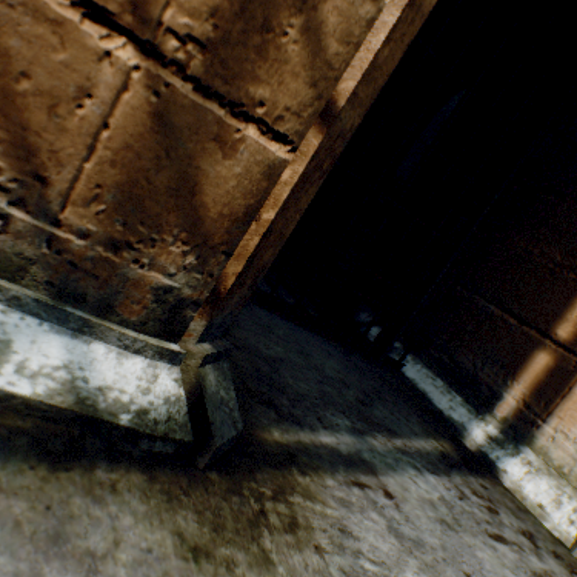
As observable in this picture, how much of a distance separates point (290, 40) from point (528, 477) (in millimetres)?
2021

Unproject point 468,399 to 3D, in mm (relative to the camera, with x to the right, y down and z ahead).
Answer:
(889, 550, 2523)

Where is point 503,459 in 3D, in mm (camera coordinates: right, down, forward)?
(928, 740, 2212)

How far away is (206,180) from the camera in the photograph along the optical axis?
86 cm

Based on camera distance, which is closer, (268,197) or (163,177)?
(163,177)

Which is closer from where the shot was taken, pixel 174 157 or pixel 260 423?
pixel 174 157

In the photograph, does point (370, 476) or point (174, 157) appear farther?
point (370, 476)

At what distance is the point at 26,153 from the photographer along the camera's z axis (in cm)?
74

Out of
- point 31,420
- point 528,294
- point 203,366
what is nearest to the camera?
point 31,420

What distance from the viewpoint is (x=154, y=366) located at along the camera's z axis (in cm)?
94

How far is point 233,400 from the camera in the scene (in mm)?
1083

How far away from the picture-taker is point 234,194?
89cm

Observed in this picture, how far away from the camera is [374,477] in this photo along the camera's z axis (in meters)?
1.42

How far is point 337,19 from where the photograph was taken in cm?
83

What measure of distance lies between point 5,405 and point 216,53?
0.67 m

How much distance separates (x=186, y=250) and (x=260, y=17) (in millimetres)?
410

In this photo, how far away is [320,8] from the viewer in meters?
0.81

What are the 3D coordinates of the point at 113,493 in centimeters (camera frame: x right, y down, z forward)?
(-28, 33, 78)

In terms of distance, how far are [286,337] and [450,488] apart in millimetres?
871

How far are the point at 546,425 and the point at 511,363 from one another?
0.33m

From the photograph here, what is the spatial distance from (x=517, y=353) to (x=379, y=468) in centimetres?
127

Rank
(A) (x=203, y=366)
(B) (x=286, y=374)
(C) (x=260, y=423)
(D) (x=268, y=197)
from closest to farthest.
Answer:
(D) (x=268, y=197) < (A) (x=203, y=366) < (C) (x=260, y=423) < (B) (x=286, y=374)

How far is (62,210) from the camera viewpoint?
79 centimetres
